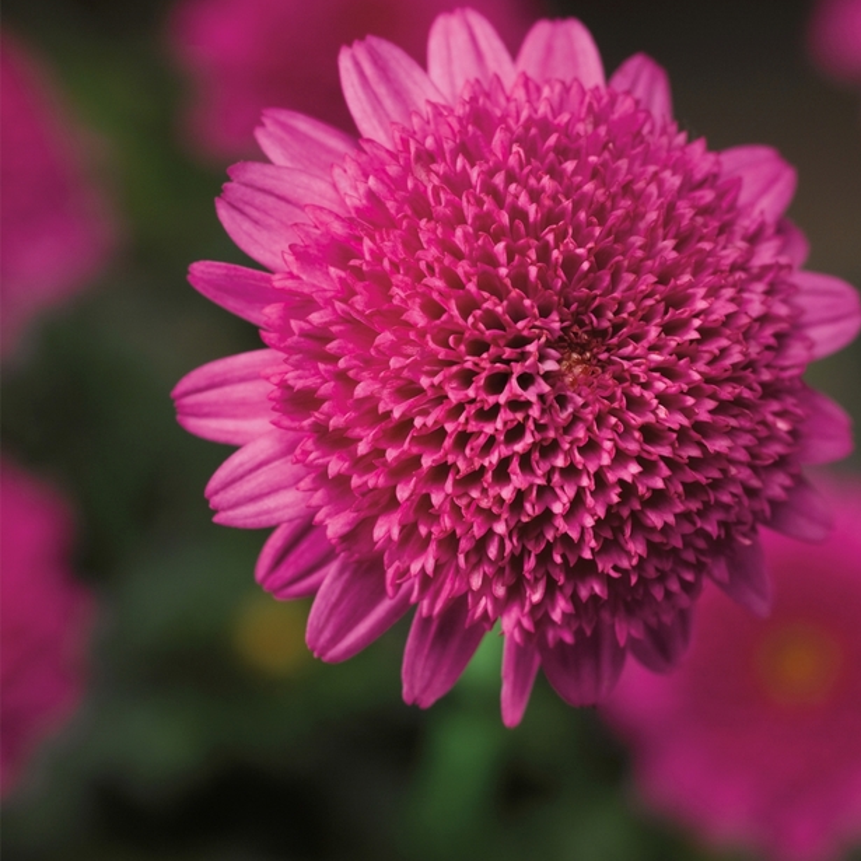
Query: Is the dense pink center florets's width under 3 cm?
Result: No.
Query: Measure the straight-line distance from the blurred background flower @ (325,10) to the dense pink center florets @ (542,361).
Result: 9.7 cm.
Query: Checking: how far is the yellow flower center @ (798,664) from my camera right now?
Result: 20.0 cm.
